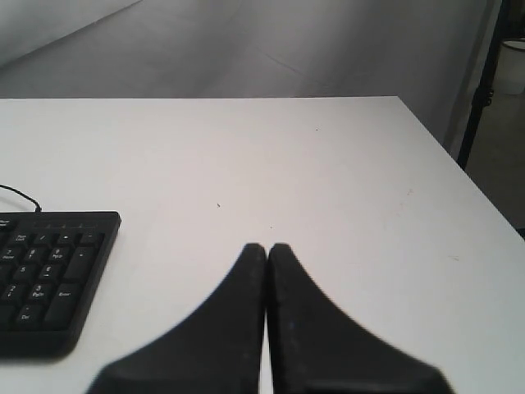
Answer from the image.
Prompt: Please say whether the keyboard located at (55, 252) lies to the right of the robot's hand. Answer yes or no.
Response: no

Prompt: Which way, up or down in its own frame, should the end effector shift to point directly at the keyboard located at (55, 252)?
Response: down

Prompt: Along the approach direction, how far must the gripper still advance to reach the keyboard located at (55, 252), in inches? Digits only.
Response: 7.7

